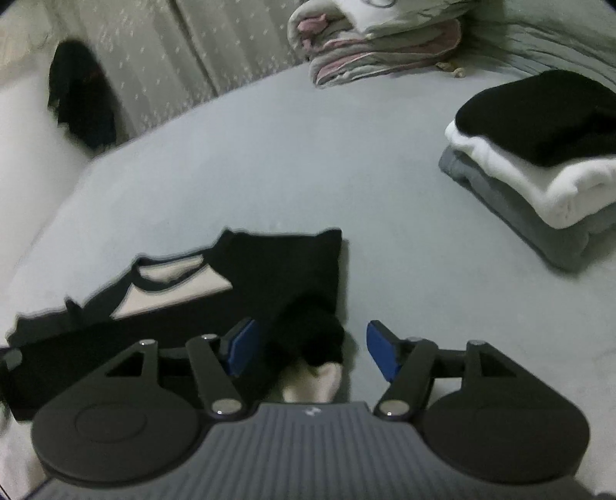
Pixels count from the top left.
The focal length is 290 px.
Prompt: So how far away from us is the black-and-cream shirt seen at (239, 285) in this picture? No need to be exact.
Response: Roughly 26 cm

Prompt: If you stretched a string from point (85, 246) straight to the black-and-cream shirt seen at (239, 285), how long would it be? No need to be exact.
Response: Roughly 51 cm

Prompt: Depth estimate for point (230, 73), please. No need to be exact.
Response: Roughly 184 cm

Prompt: the depth at point (164, 95)? No need to be exact.
Response: Roughly 186 cm

Prompt: From where this photo was taken, how far away is point (70, 287)? No need to be exact.
Response: Roughly 40 cm

Prompt: So how far away from us is point (104, 182) in this picture? No need to be exact.
Response: Roughly 86 cm

